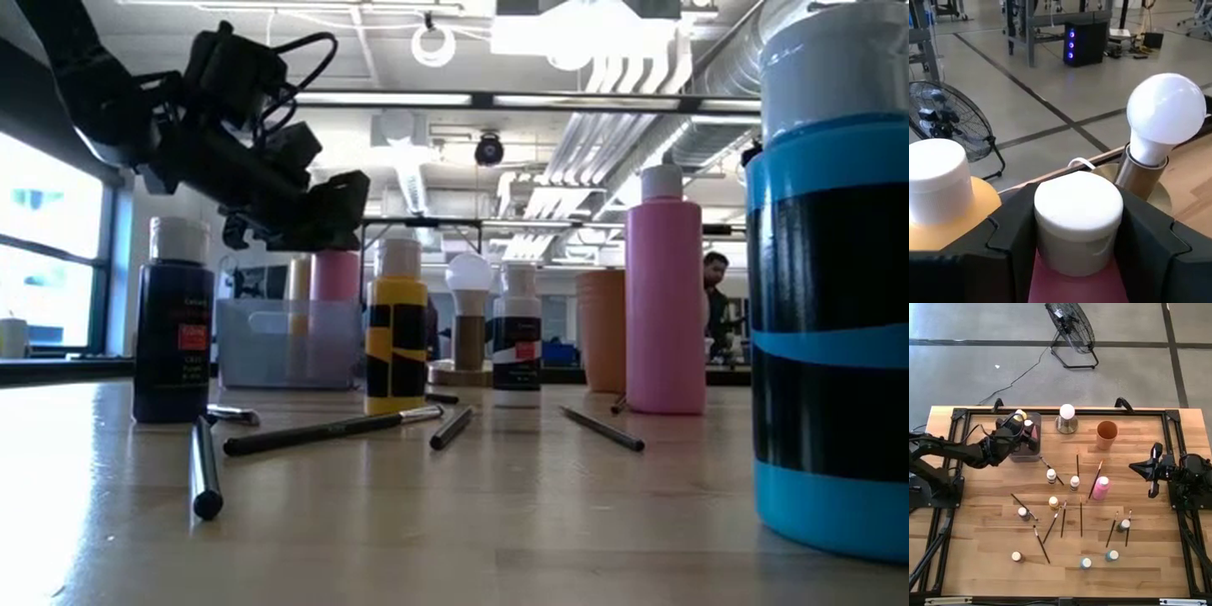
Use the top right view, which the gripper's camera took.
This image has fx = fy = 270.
Is the camera more than 0.033 m away from the white cap at x=1076, y=216? Answer: Yep
The point at x=1184, y=183 closer than the point at x=1120, y=196? Answer: Nope
Distance between the point at x=918, y=38 and the yellow bottle at x=937, y=202 please
Use a full sentence. Answer: distance from the point at x=918, y=38 to the yellow bottle at x=937, y=202 is roughly 2.757 m
